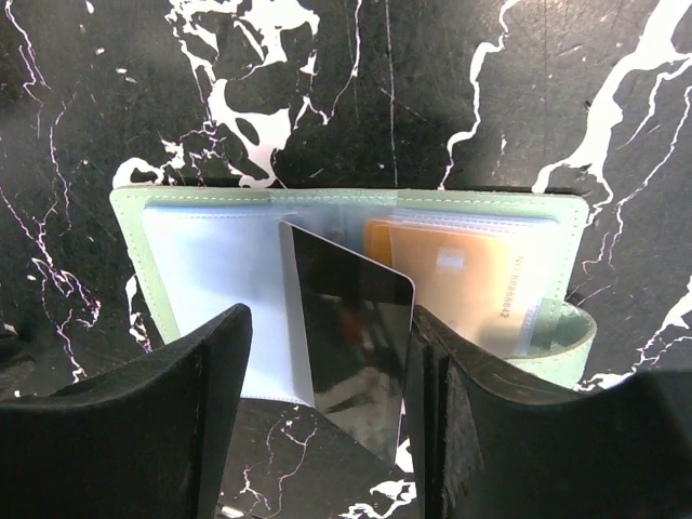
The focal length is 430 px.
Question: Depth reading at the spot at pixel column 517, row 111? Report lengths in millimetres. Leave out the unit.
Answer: 120

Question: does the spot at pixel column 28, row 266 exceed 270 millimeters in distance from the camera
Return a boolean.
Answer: false

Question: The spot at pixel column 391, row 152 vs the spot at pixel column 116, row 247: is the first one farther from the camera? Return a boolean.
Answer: false

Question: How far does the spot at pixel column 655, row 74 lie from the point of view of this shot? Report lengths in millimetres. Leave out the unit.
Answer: 110

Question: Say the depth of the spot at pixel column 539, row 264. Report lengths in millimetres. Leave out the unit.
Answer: 134

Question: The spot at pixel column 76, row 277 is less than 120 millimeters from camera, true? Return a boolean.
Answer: false

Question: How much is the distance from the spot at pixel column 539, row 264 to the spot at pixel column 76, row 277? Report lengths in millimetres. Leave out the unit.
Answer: 185

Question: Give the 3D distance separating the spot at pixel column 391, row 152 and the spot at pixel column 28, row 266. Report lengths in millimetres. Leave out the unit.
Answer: 166

